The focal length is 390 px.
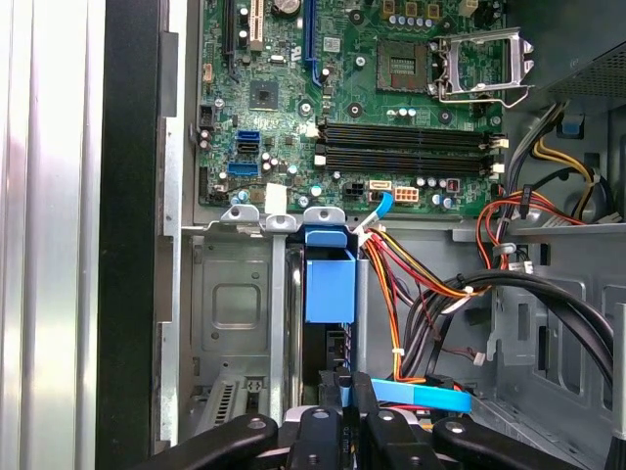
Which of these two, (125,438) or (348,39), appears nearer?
(125,438)

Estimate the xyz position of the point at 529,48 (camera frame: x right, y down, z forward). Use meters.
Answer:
(0.171, -0.151, 0.302)

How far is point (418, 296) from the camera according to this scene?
0.29 meters

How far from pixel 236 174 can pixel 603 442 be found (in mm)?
294

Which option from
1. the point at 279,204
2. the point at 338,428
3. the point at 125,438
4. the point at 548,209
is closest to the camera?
the point at 338,428

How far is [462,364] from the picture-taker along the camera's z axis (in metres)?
0.34

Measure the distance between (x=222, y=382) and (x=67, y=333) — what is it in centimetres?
12.9

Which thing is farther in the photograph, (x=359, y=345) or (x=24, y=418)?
(x=24, y=418)

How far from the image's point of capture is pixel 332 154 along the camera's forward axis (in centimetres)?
30.6

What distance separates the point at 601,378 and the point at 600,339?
0.098ft

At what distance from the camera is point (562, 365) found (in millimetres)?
311

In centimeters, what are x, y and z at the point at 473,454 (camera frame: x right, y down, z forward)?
(4.2, 5.7, 10.1)

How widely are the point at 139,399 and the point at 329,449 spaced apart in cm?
8.1

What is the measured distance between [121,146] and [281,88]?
194mm

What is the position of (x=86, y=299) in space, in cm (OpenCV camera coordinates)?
(-18.0, 4.7, 30.5)

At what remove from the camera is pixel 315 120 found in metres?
0.31

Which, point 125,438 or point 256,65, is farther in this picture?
point 256,65

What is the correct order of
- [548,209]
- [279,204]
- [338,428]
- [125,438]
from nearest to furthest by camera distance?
[338,428], [125,438], [279,204], [548,209]

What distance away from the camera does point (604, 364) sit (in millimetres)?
204

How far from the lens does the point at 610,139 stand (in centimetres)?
34.6

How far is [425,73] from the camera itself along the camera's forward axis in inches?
12.62

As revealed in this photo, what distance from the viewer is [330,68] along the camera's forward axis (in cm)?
31.1

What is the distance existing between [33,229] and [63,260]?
0.03 metres
